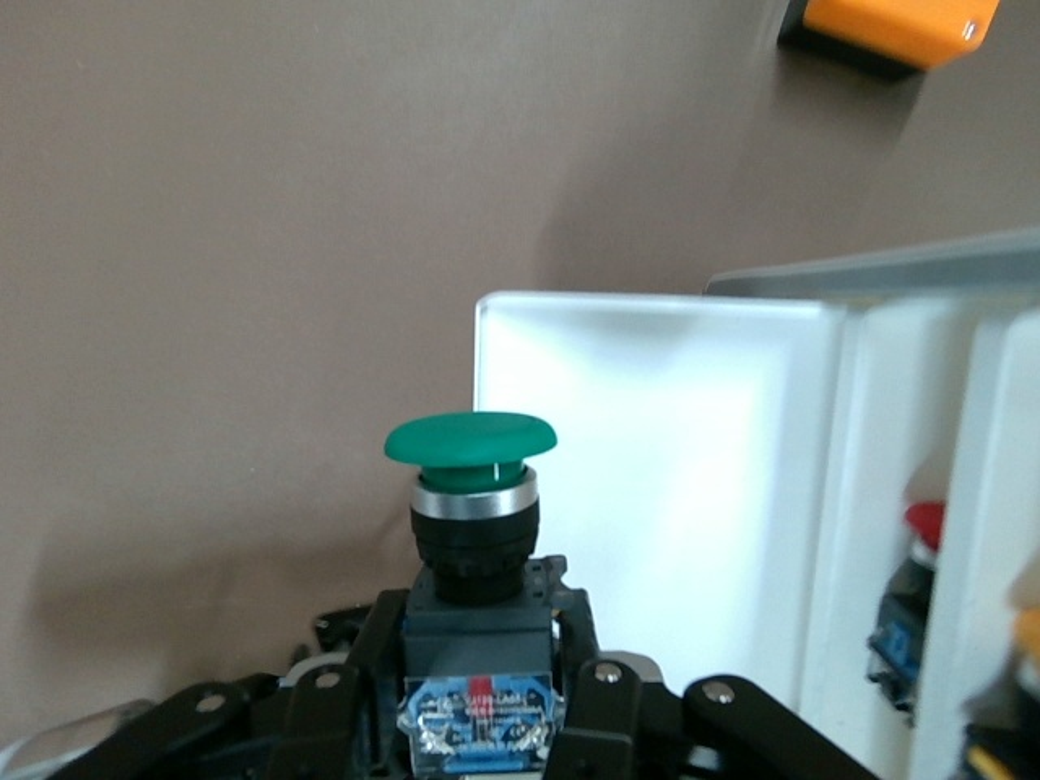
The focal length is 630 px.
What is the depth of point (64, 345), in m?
0.365
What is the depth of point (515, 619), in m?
0.131
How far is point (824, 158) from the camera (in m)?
0.363
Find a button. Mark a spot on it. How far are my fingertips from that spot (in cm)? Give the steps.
Where the fingertips would meet: at (482, 621), depth ≈ 16.4 cm
Button: at (472, 442), depth ≈ 12.8 cm
Ahead = object depth - fingertip depth = 12.8 - 16.4 = -3.6 cm
Right of the fingertips ≈ 0.0 cm
Down from the fingertips ≈ -5.0 cm
Straight-line distance = sqrt(ahead^2 + right^2 + down^2) = sqrt((-3.6)^2 + 0.0^2 + (-5.0)^2) = 6.2 cm
